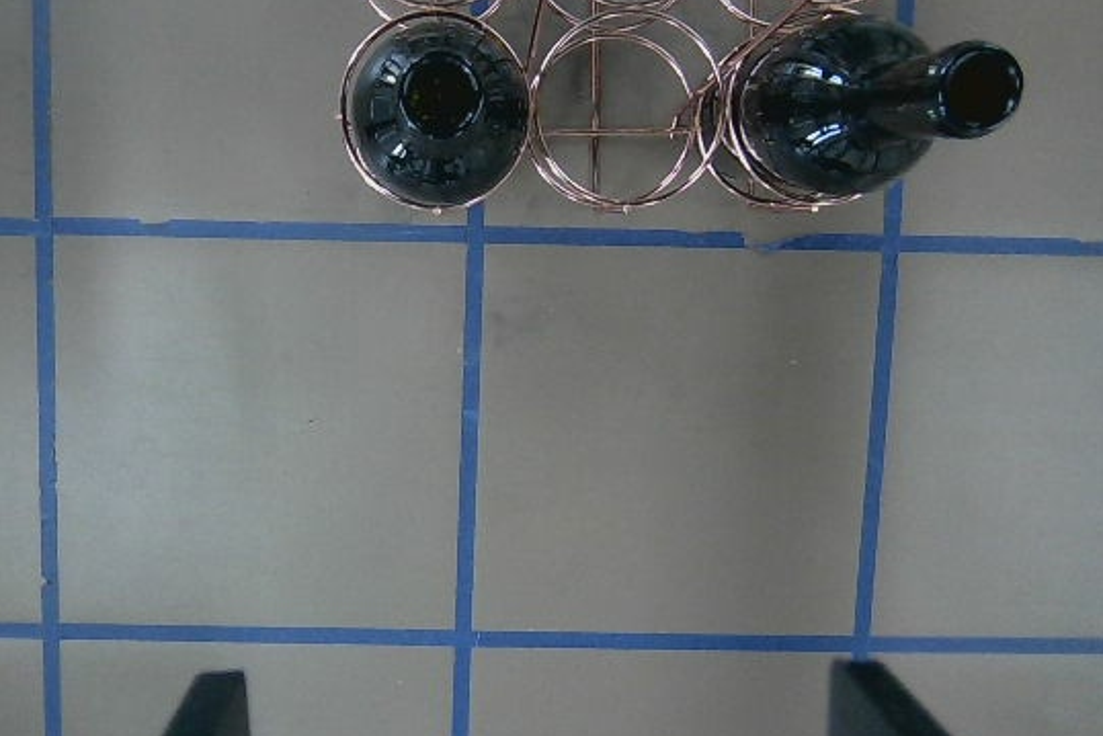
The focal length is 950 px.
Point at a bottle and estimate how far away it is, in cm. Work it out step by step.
Pixel: (841, 101)
Edges: (844, 18), (906, 170)
Apparent size = sqrt((906 - 844)^2 + (170 - 18)^2) = 164 px
True size: about 6.4 cm
Distance = focal length * true size / apparent size = 950 * 6.4 / 164 = 37.1 cm
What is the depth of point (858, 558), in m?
0.560
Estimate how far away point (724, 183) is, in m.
0.481
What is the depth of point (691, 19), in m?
0.525
